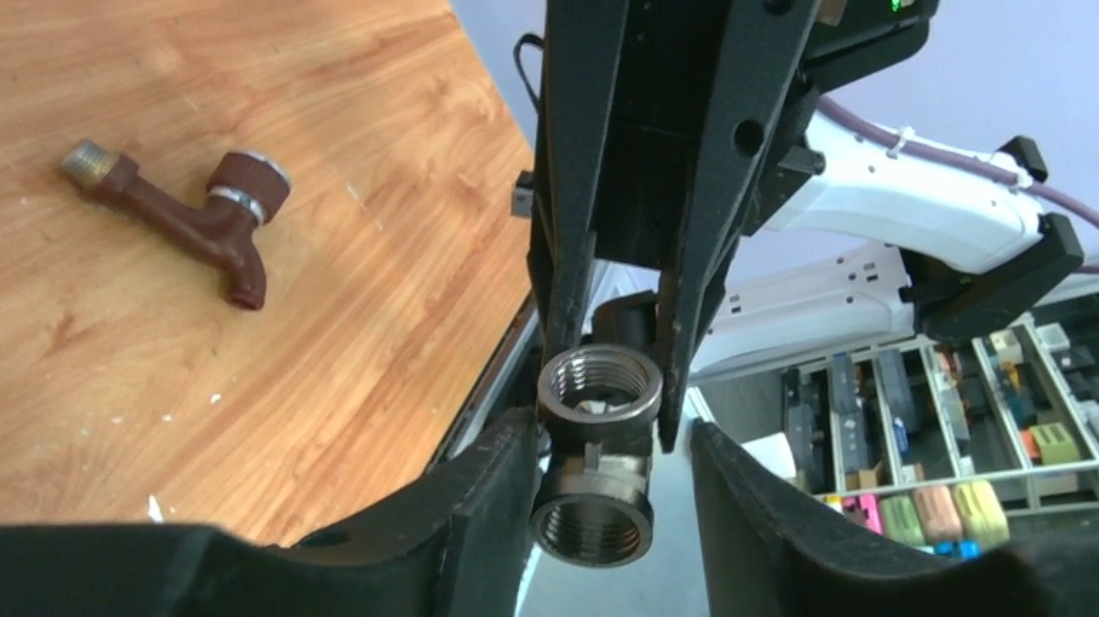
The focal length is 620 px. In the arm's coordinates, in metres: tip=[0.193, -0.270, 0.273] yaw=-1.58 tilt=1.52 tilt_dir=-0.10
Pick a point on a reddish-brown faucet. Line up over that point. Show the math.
Reddish-brown faucet: at (211, 228)
Where the gripper would land: (99, 562)
Offset right in the picture ~ -0.031 m, ignoring height (the point only appears right of the landing spot because of the viewpoint)
Offset up in the picture ~ 0.165 m
Picture right, in the arm's axes = (cos(yaw), sin(yaw)) = (cos(-1.58), sin(-1.58)) = (-0.009, -1.000)
Picture up, in the arm's axes = (-sin(yaw), cos(yaw)) = (1.000, -0.009)
Move = offset right * picture right + offset up * picture up = -0.031 * (-0.009, -1.000) + 0.165 * (1.000, -0.009) = (0.165, 0.030) m
New position = tip + move = (0.193, -0.270) + (0.165, 0.030) = (0.358, -0.240) m
Length of the move = sqrt(0.165**2 + 0.030**2) = 0.168 m
Lined up already (within 0.02 m)? 0.168 >= 0.02, so no
